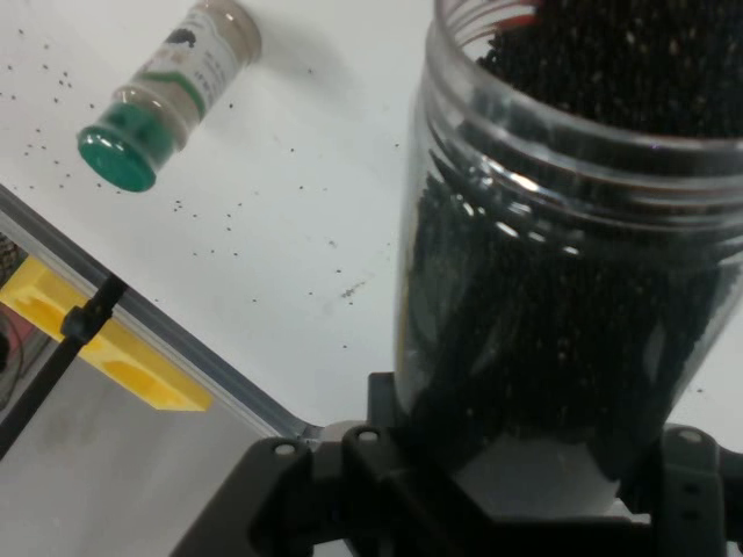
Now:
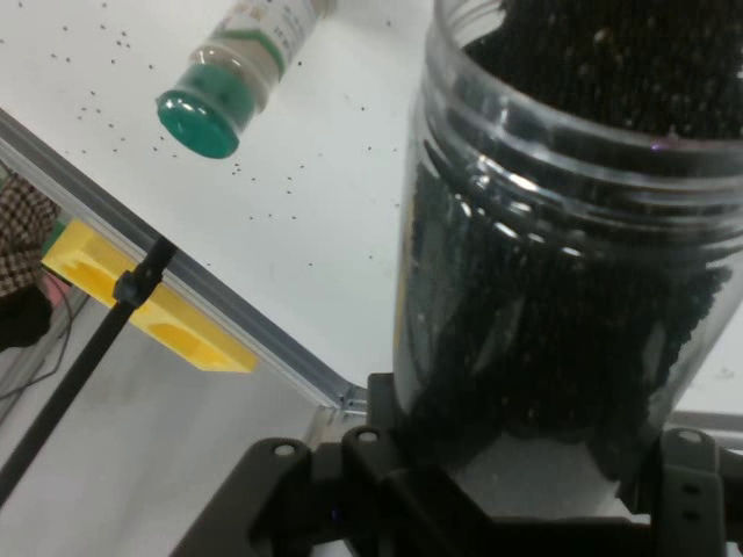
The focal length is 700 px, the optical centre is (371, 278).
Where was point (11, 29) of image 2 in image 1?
out of view
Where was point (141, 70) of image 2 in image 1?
[82, 109]
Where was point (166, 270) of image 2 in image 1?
[117, 307]
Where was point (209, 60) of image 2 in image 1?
[130, 100]
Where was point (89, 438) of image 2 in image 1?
[43, 479]
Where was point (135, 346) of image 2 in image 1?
[93, 385]
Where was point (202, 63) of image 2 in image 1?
[124, 102]
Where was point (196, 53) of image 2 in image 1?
[118, 93]
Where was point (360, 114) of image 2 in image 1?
[290, 155]
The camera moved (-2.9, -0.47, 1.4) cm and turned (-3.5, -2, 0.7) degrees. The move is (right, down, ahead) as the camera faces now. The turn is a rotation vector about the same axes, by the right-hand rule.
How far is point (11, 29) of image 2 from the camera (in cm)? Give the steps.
Same point in image 1: out of view, so can't triangulate
Depth ~ 48.9 cm
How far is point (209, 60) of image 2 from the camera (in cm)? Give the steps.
Same point in image 1: (130, 100)
Lens distortion: small
With the camera's turn undone = (130, 100) rotated by (3.5, 2, -0.7) degrees = (151, 59)
Disparity in x = 151 - 209 = -58 px
Pixels from centre = 151 - 371 = -220 px
Depth = (focal length * move right - pixels from centre * move ahead) / disparity = (700 * (-2.9) - (-220) * 1.4) / (-58) = (-2030 - (-308)) / (-58) = -1722 / (-58) = 29.7 cm
